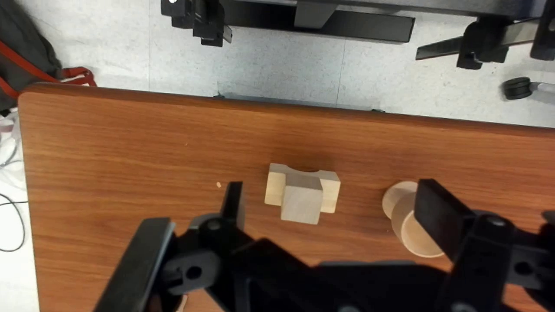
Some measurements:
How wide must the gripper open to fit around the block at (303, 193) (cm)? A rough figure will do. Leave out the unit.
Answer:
3
